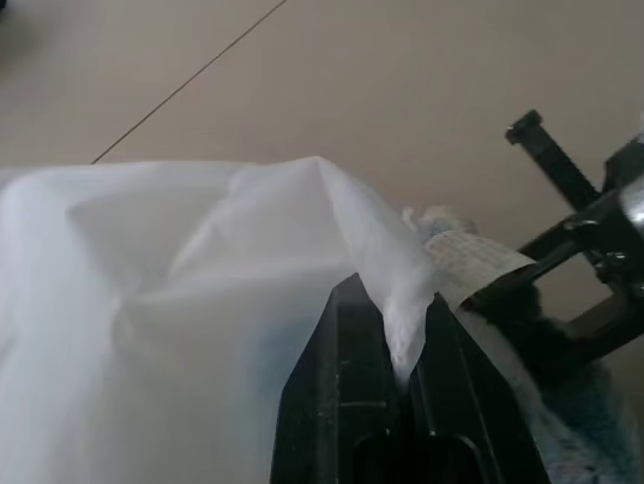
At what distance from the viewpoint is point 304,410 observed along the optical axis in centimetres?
6.0

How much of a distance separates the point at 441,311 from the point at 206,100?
24.8 centimetres

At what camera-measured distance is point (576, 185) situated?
0.466ft

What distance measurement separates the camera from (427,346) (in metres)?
0.065

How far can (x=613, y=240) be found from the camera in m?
0.117

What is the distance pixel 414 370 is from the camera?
63mm

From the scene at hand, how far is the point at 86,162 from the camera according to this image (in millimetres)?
244

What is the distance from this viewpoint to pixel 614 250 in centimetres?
11.8

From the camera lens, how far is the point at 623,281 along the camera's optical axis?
0.393 ft

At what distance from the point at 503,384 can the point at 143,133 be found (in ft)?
0.808

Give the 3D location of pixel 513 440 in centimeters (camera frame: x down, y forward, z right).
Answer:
(2.4, 5.6, 2.3)

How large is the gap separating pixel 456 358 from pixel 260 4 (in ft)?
1.178

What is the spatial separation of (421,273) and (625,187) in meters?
0.076

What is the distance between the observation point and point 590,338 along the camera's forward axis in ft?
0.434

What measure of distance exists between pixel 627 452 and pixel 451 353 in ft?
0.352

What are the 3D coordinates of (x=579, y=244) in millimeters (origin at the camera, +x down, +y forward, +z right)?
(1, 126, 70)

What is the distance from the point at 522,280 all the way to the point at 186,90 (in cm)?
23.0

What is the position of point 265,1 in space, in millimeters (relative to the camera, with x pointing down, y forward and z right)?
(-181, 362, -42)
